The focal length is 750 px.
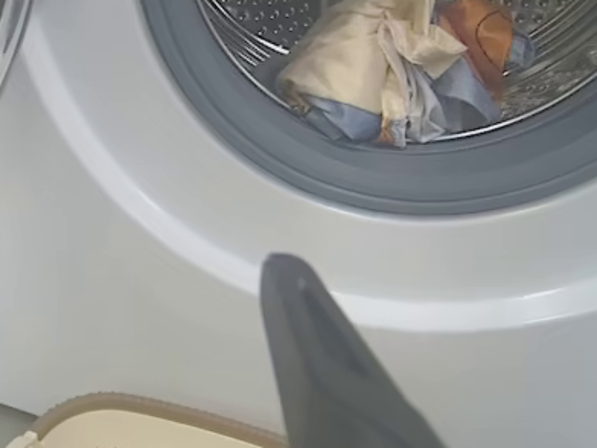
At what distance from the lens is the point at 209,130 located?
45.4 cm

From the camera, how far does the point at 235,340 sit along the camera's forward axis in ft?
1.727

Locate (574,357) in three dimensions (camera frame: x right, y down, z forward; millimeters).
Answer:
(168, 81, 515)

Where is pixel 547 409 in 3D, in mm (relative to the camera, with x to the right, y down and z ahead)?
(159, 119, 542)

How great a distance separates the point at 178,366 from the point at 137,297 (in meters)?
0.067

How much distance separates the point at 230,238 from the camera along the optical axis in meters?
0.498

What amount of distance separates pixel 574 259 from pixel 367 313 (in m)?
0.126

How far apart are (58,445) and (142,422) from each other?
0.058 metres

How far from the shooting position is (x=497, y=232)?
48.9 cm

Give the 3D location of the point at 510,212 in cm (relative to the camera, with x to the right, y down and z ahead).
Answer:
(12.5, -0.8, 48.2)

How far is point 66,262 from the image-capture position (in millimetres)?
495

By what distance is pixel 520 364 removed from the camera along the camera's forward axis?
1.711 ft

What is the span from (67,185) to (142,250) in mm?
66

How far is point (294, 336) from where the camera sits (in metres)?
0.090

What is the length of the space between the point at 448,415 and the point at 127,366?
224 millimetres

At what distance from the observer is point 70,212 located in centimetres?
47.0

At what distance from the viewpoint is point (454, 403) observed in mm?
545
